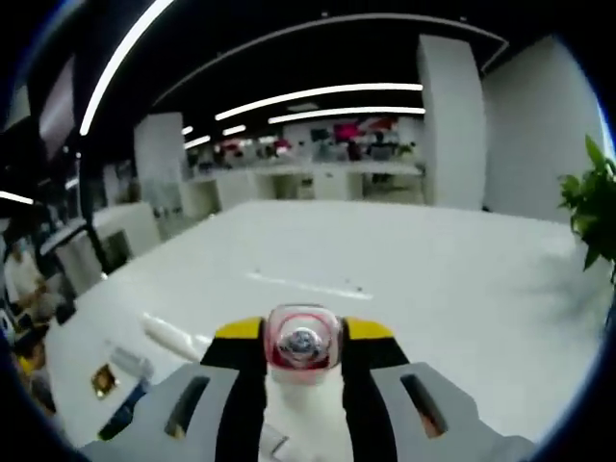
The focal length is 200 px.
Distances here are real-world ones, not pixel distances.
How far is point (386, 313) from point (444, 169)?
245.2 centimetres

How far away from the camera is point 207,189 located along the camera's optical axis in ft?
10.35

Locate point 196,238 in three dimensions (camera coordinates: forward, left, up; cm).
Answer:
(66.4, 39.6, -2.8)

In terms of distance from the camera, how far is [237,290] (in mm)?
402

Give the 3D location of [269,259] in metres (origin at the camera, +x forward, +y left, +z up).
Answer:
(0.510, 0.093, -0.074)

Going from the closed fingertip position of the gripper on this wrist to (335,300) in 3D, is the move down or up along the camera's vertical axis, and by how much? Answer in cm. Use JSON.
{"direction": "down", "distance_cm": 7.1}

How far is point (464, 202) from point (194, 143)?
5.43 meters

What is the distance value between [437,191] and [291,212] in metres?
2.17

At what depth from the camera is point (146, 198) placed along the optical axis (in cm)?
327.7

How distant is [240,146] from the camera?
4.14 metres

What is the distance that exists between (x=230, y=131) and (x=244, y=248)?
466.6cm

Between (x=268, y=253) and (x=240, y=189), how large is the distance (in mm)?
2390

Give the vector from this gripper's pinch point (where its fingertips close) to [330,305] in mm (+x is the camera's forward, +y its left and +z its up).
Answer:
(210, -31, -76)

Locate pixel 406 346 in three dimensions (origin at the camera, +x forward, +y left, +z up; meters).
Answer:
(0.235, -0.145, -0.169)

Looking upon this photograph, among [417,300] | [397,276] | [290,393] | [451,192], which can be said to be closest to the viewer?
[290,393]

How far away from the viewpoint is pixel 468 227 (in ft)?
1.78

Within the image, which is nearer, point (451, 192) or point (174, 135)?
point (451, 192)

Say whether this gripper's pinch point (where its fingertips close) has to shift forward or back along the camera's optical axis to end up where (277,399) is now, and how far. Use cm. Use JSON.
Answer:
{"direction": "forward", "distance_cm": 5.2}

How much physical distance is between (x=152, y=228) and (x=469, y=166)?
369.5cm

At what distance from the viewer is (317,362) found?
0.09 meters

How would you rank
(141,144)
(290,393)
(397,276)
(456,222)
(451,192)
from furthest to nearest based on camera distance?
(141,144) > (451,192) > (456,222) > (397,276) > (290,393)

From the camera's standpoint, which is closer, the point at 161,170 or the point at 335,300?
the point at 335,300

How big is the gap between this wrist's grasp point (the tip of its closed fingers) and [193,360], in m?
0.25

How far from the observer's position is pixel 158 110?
113.40 inches

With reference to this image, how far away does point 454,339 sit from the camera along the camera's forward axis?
0.22 m

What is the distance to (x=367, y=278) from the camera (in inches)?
15.73
